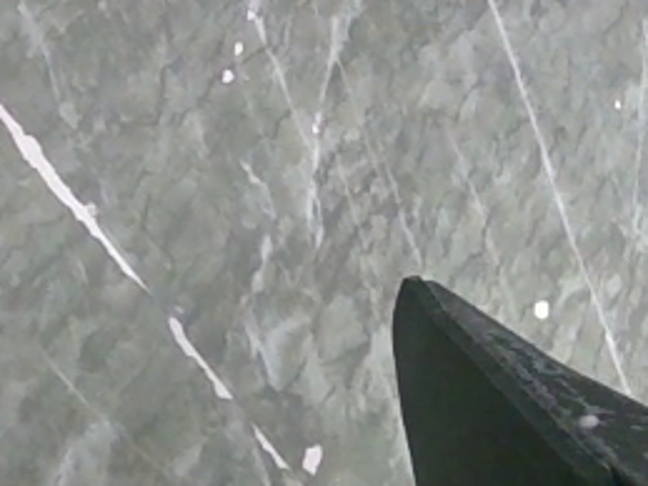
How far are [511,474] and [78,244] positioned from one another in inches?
8.63

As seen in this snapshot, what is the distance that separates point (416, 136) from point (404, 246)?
0.040 meters

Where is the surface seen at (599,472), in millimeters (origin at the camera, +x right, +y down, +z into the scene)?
(20, 17, 86)

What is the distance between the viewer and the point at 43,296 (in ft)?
0.969

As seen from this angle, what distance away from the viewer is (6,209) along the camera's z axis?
0.960ft

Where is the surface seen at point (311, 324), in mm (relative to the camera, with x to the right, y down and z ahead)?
(-5, 25, 346)

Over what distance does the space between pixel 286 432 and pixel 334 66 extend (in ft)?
0.402

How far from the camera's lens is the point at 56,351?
0.295m

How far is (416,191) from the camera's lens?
37.9 cm

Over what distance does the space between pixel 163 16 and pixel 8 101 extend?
2.38 inches

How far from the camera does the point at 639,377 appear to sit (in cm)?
42.7

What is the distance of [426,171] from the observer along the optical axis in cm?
38.4

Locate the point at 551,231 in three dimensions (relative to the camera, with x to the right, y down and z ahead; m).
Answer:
(0.082, -0.005, 0.413)

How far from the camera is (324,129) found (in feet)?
1.183

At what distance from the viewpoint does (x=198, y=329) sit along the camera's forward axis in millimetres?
322

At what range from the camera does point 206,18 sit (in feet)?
1.116

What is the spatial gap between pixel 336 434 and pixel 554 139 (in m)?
0.151
